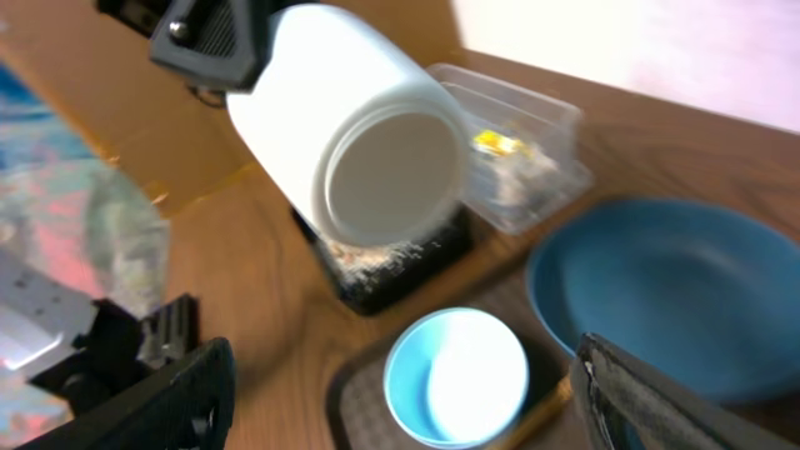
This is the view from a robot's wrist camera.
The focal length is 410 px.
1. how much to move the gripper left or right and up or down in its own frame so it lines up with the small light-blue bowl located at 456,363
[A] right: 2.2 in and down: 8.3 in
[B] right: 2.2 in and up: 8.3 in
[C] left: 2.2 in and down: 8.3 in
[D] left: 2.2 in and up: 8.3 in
A
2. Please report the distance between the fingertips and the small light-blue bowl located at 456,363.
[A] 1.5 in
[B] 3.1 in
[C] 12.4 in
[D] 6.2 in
C
